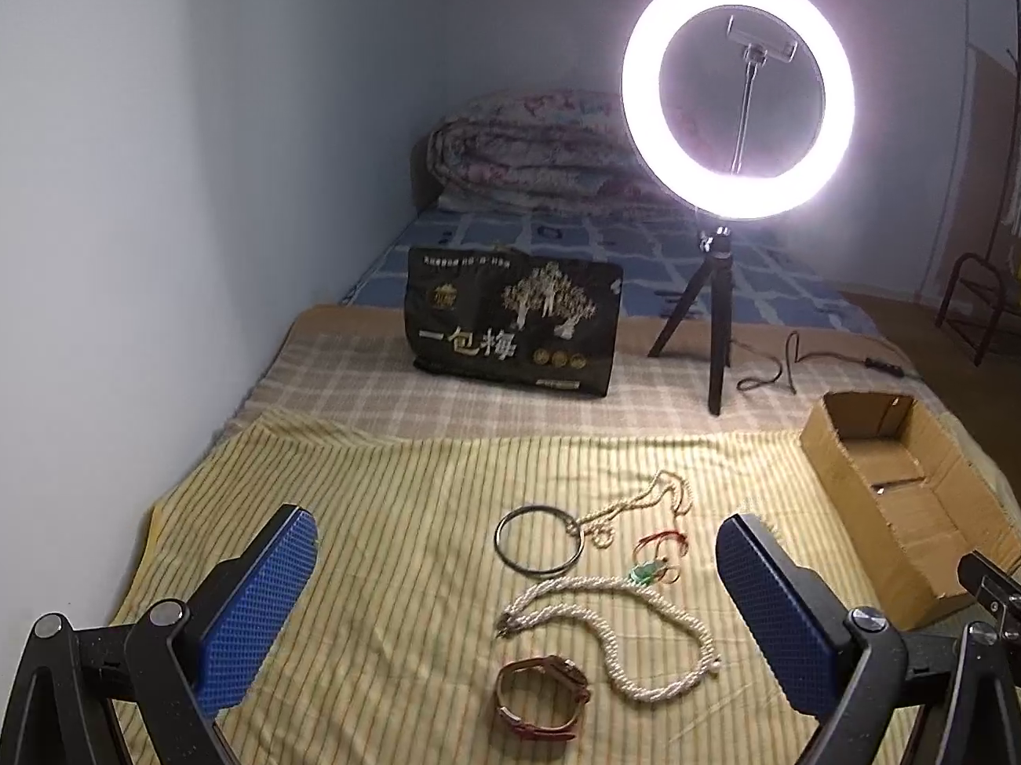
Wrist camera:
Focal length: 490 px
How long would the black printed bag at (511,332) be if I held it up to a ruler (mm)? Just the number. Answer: 237
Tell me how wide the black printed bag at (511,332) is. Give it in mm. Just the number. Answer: 147
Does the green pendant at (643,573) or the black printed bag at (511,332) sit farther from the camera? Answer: black printed bag
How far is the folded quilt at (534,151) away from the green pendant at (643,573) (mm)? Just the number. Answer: 1049
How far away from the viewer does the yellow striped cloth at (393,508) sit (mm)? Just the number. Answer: 388
